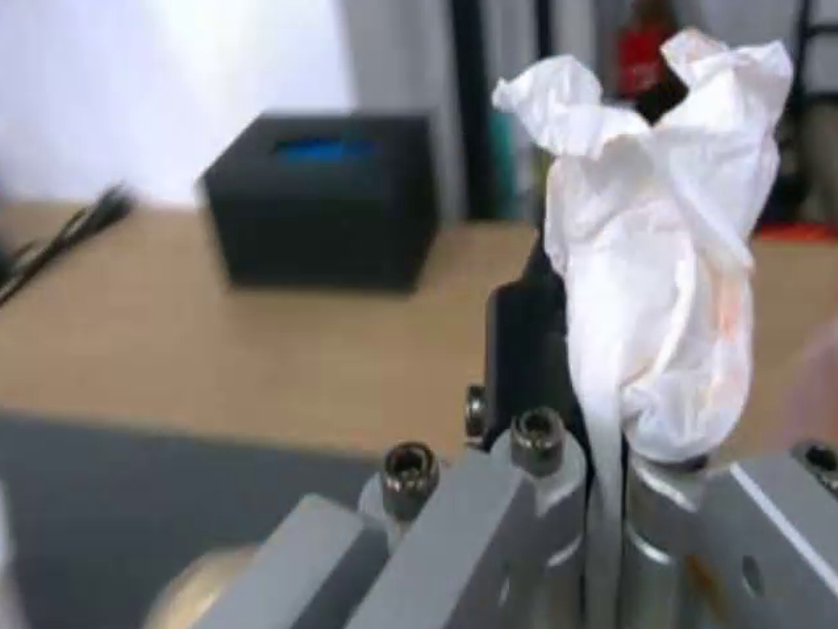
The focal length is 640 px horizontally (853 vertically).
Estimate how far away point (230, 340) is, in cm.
61.0
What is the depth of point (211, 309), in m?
0.649
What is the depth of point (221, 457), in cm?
49.2
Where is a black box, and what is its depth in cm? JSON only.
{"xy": [322, 199], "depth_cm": 58.7}
